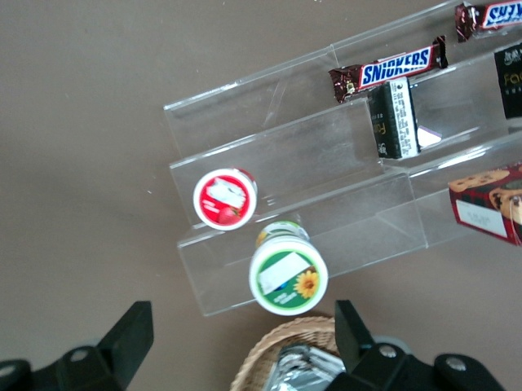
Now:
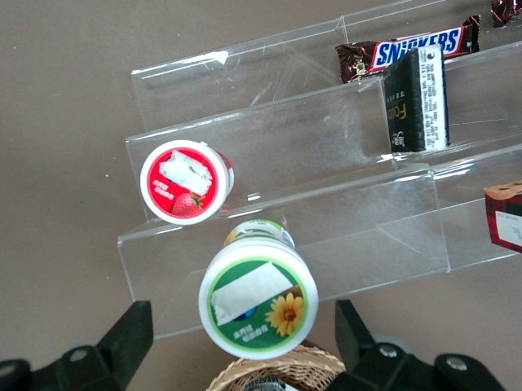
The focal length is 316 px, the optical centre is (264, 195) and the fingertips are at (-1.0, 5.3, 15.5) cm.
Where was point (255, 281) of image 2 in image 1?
[285, 265]
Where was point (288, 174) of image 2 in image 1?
[299, 181]
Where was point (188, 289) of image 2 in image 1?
[231, 276]
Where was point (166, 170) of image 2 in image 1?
[212, 192]
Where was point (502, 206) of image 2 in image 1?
[459, 196]
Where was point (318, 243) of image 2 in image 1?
[326, 233]
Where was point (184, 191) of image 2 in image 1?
[226, 206]
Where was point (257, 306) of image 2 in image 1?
[288, 281]
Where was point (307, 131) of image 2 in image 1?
[311, 146]
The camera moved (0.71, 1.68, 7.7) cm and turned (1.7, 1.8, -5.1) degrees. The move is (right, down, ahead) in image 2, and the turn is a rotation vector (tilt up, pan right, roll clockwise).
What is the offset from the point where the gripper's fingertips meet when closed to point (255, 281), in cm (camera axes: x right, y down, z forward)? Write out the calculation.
Match in image 1: (285, 265)
Lens distortion: small
Corrected for the turn = (285, 265) rotated by (-1.7, -1.8, 5.1) degrees = (268, 276)
Parallax in x = 268 − 255 = 13 px
Pixels from centre = 268 − 264 = 4 px
Depth = (focal length × move right − pixels from centre × move ahead) / parallax = (316 × 0.71 − 4 × 7.7) / 13 = (224.36 − 30.8) / 13 = 193.56 / 13 = 14.9 cm
Right of the camera = (x − centre x) × depth / focal length = (255 − 264) × 14.9 / 316 = -0.4 cm
Down from the camera = (y − centre y) × depth / focal length = (281 − 195) × 14.9 / 316 = 4.1 cm
Offset = (right, down, depth) − fingertips = (-0.4, 4.1, 14.9) − (-1.0, 5.3, 15.5) = (0.6, -1.2, -0.6) cm
Between the fingers? maybe
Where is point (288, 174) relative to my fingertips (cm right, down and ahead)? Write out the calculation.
Match in image 1: (299, 181)
Lens distortion: small
Corrected for the turn = (299, 181) rotated by (-1.7, -1.8, 5.1) degrees = (290, 193)
Parallax in y = 193 − 174 = 19 px
Pixels from centre = 193 − 195 = -2 px
Depth = (focal length × move down − pixels from centre × move ahead) / parallax = (316 × 1.68 − (-2) × 7.7) / 19 = (530.88 − (-15.4)) / 19 = 546.28 / 19 = 28.8 cm
Right of the camera = (x − centre x) × depth / focal length = (288 − 264) × 28.8 / 316 = 2.2 cm
Down from the camera = (y − centre y) × depth / focal length = (174 − 195) × 28.8 / 316 = -1.9 cm
Offset = (right, down, depth) − fingertips = (2.2, -1.9, 28.8) − (-1.0, 5.3, 15.5) = (3.2, -7.2, 13.3) cm
Between the fingers? no
